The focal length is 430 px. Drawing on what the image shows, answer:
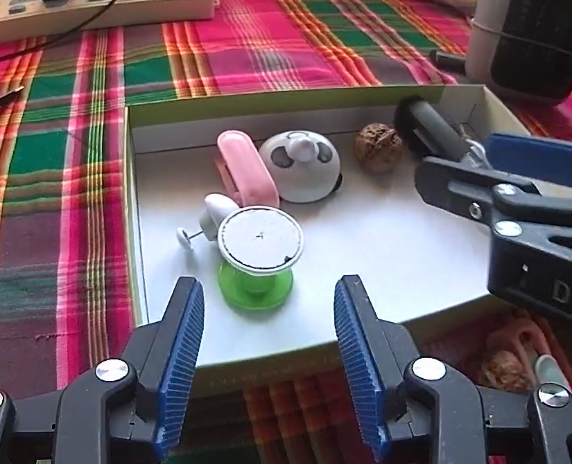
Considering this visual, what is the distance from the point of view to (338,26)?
15.12 inches

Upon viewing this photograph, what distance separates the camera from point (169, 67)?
0.975 ft

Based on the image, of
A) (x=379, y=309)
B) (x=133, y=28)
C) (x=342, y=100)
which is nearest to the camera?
(x=379, y=309)

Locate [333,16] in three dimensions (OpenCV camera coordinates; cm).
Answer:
(5.1, -22.2, 40.2)

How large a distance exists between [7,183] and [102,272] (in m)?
0.091

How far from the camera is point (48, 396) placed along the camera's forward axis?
75mm

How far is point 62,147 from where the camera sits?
0.763 feet

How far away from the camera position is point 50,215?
20.2cm

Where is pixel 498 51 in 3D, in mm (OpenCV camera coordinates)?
(176, -141, 294)

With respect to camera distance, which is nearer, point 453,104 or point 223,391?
point 223,391

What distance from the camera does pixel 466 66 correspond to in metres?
0.328

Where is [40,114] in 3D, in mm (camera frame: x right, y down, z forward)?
(-169, -77, 250)

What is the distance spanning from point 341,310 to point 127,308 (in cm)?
10.6

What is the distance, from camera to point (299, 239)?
171mm

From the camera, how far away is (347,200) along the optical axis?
0.232 m

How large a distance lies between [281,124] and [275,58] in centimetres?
10.1

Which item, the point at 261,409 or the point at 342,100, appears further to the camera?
the point at 342,100

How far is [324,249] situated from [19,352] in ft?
0.495

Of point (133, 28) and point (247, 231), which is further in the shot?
point (133, 28)

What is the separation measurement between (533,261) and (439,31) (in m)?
0.417

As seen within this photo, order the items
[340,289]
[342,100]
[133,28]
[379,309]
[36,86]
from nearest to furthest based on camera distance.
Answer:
1. [340,289]
2. [379,309]
3. [342,100]
4. [36,86]
5. [133,28]

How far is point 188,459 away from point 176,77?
9.95 inches

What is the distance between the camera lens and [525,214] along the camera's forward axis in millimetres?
110
